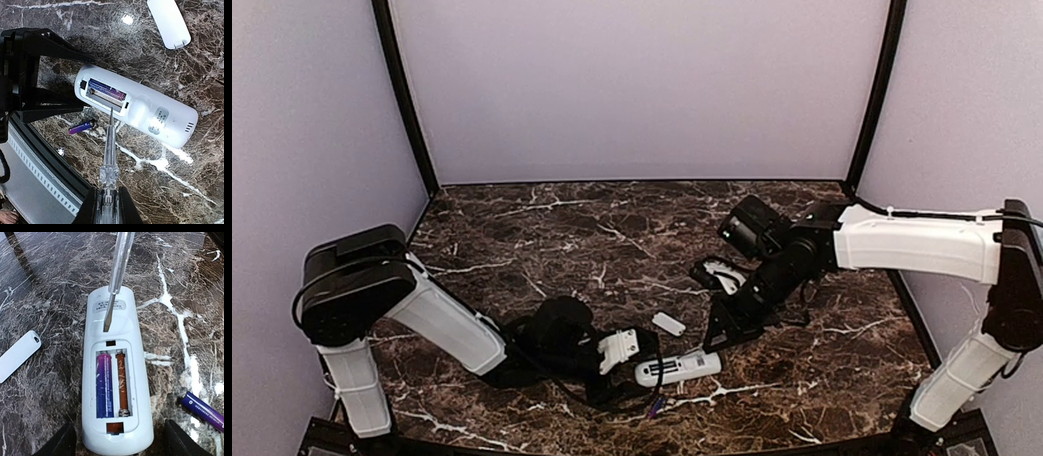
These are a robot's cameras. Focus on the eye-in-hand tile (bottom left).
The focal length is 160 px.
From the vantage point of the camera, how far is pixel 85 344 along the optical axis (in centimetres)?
11.8

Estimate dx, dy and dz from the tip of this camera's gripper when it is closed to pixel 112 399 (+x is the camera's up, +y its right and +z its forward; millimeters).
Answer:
(21, -5, 1)

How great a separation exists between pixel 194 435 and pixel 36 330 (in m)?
0.17

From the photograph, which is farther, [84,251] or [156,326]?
[84,251]

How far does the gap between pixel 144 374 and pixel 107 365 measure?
0.03 m

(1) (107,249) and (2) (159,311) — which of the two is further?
(1) (107,249)

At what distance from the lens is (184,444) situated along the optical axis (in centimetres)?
6.2

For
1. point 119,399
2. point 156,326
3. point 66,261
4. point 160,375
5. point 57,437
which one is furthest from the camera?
point 66,261

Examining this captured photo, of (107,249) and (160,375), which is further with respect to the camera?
(107,249)

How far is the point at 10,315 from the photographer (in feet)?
0.58

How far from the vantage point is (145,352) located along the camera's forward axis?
12.7 cm

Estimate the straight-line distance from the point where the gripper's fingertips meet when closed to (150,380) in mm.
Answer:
43

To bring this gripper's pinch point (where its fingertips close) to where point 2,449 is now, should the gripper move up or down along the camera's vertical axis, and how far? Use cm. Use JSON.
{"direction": "down", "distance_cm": 3.7}

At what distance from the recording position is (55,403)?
11.4 centimetres

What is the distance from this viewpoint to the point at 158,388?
11.1 cm

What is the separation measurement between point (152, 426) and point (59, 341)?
0.11 meters

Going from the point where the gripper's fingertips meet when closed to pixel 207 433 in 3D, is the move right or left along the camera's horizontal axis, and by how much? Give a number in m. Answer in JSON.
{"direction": "right", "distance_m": 0.062}

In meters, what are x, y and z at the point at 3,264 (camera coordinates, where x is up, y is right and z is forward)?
(0.186, -0.256, 0.283)

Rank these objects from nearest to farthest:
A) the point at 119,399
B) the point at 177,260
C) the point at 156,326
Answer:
the point at 119,399 → the point at 156,326 → the point at 177,260

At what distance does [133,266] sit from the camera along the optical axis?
19.0 centimetres

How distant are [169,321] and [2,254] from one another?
47.2 centimetres

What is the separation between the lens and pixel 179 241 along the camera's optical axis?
0.735ft

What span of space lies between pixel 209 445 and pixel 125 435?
0.06m

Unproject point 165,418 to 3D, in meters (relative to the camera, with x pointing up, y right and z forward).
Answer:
(-0.051, 0.037, 0.099)

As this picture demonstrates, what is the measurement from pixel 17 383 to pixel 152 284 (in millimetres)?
172

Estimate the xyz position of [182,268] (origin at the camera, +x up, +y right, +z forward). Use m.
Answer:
(0.099, 0.092, 0.179)

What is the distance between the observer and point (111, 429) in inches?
3.27
